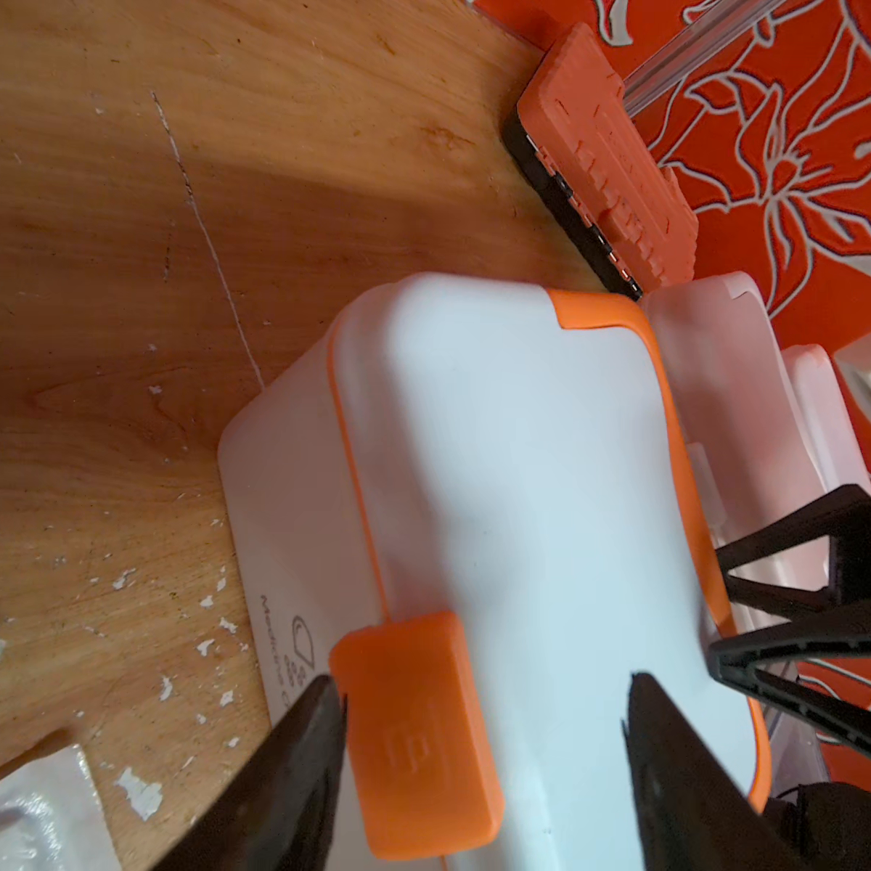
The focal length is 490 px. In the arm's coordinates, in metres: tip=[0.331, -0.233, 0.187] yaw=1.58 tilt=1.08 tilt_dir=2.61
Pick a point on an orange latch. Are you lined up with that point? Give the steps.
Orange latch: at (418, 725)
Spot straight below the gripper: (445, 692)
Gap right in the picture ≈ -0.003 m
Gap up in the picture ≈ -0.007 m
Picture right, in the arm's axes = (cos(yaw), sin(yaw)) = (cos(1.58), sin(1.58)) = (-0.009, 1.000)
Picture up, in the arm's axes = (-sin(yaw), cos(yaw)) = (-1.000, -0.009)
Move = gap right × picture right + gap up × picture up = -0.003 × (-0.009, 1.000) + (-0.007) × (-1.000, -0.009) = (0.007, -0.003) m
Goal = tip + move = (0.331, -0.233) + (0.007, -0.003) = (0.338, -0.236) m
Distance to move = √(0.007² + (-0.003)²) = 0.008 m
Lined up (within 0.02 m)? 0.008 < 0.02, so yes
